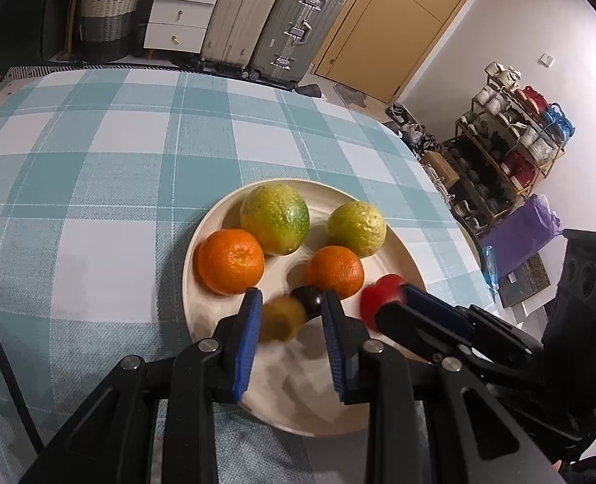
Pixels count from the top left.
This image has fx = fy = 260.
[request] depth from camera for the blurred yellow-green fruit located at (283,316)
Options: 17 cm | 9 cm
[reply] 17 cm
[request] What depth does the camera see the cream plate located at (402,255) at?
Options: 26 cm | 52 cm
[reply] 26 cm
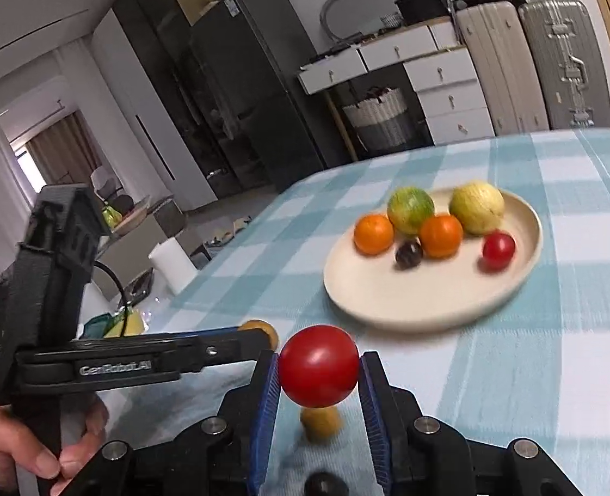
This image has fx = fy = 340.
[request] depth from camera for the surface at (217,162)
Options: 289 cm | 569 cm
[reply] 289 cm
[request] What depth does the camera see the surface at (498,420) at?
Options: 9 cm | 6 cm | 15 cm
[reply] 15 cm
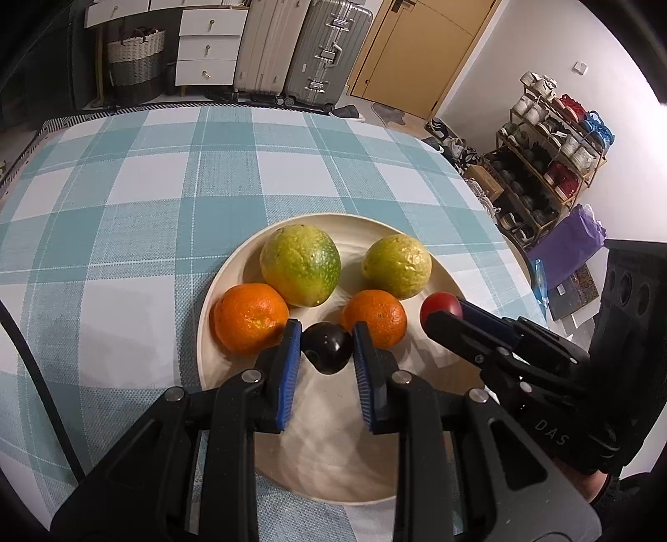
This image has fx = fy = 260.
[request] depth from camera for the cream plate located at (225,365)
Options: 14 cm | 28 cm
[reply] 14 cm
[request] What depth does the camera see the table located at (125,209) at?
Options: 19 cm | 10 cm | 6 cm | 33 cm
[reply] 19 cm
